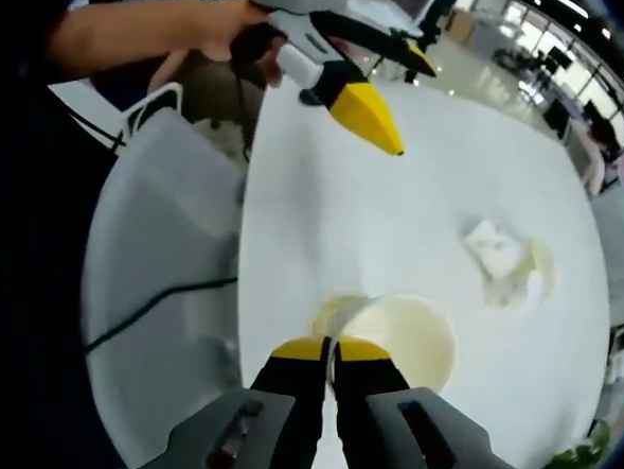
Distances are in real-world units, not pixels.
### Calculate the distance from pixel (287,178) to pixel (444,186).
approx 25.3cm

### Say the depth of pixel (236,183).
31.9cm or so.

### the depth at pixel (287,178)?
Its depth is about 31.8cm.

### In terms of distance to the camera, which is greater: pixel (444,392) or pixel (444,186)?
It's pixel (444,186).

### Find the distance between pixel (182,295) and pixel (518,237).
That's roughly 54.2cm.

